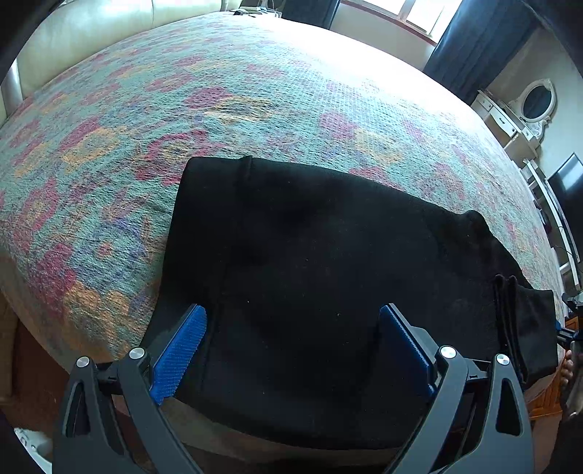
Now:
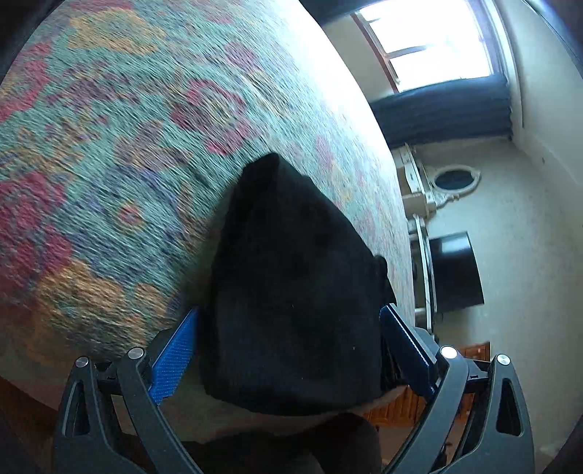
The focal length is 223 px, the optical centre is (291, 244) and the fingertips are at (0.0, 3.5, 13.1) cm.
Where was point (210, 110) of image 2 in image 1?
[166, 156]
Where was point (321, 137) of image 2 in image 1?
[330, 113]
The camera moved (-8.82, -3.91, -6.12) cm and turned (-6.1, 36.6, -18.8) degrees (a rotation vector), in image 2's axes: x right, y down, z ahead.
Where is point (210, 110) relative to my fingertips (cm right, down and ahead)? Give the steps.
Same point in image 1: (166, 156)
Lens distortion: too large to triangulate
Depth by eye ≈ 12.3 cm
Right of the camera ≈ -5.5 cm
Down from the camera ≈ -9.0 cm
From the fingertips = (right, down, depth) − fingertips = (-5.5, -9.0, 12.3) − (0.0, 3.5, 13.1) = (-5.5, -12.5, -0.8) cm
Would the fingertips close on that exact spot? no
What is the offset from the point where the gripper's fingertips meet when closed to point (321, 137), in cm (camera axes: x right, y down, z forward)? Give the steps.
Same point in image 1: (330, 113)
Lens distortion: too large to triangulate
Depth by eye ≈ 29.1 cm
Right of the camera ≈ 4.3 cm
Down from the camera ≈ -15.3 cm
From the fingertips = (right, down, depth) − fingertips = (4.3, -15.3, 29.1) − (0.0, 3.5, 13.1) = (4.3, -18.8, 16.0) cm
Would the fingertips close on that exact spot? no
